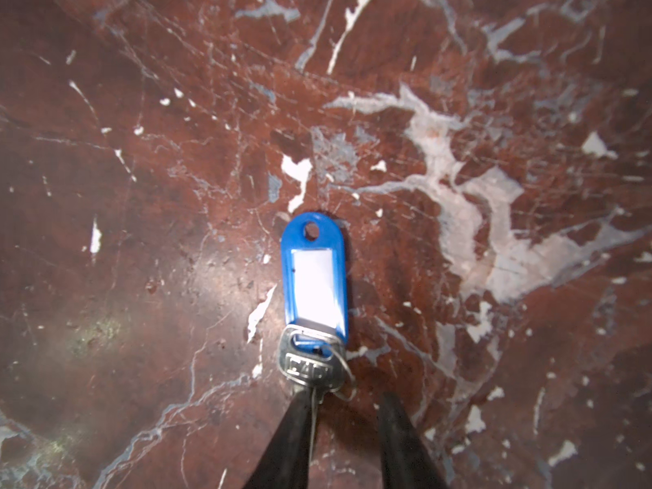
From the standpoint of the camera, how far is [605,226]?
0.076 metres

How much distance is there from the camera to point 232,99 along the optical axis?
3.83 inches

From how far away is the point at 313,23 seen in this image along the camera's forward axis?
89 millimetres

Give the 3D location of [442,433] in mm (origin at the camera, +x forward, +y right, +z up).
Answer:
(92, 40, -61)

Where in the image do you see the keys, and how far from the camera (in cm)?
(314, 275), 9.4 cm

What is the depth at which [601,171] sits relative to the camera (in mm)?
75

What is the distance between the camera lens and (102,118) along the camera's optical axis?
0.110 meters

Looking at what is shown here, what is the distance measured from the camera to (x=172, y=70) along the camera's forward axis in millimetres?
101

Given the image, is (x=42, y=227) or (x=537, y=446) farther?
(x=42, y=227)

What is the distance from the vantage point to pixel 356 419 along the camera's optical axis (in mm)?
98

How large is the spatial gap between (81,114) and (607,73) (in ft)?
0.577

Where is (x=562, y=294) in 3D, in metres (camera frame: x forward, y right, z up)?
(0.080, 0.072, -0.014)

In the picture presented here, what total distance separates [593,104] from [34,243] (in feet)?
0.679

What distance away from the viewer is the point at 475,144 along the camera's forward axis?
8.1 centimetres

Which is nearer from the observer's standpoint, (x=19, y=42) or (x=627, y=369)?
(x=627, y=369)

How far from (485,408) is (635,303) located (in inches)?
2.08

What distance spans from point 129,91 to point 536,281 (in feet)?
0.501
